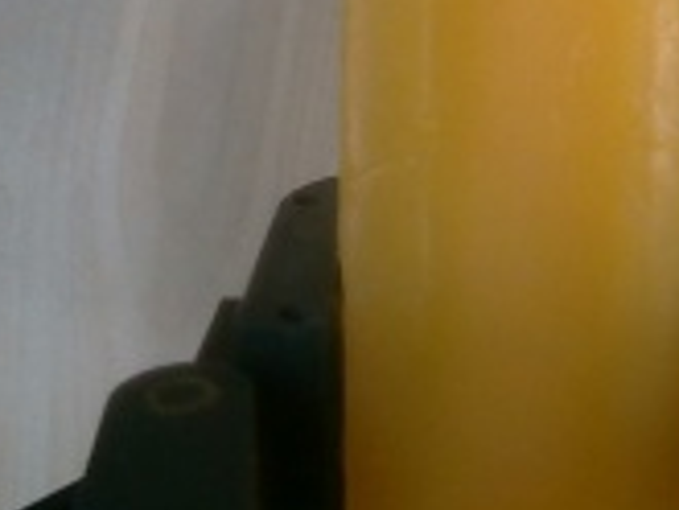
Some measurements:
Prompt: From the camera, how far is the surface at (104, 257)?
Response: 18.9 cm

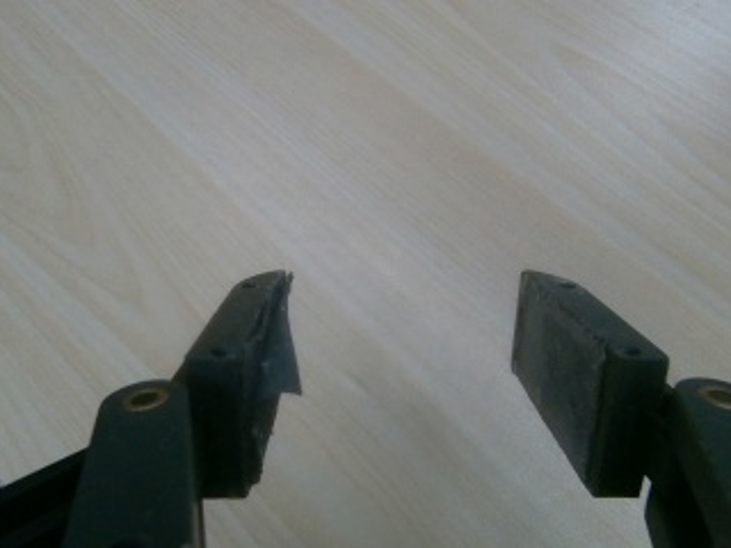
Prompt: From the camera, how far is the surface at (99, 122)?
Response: 19.9 cm

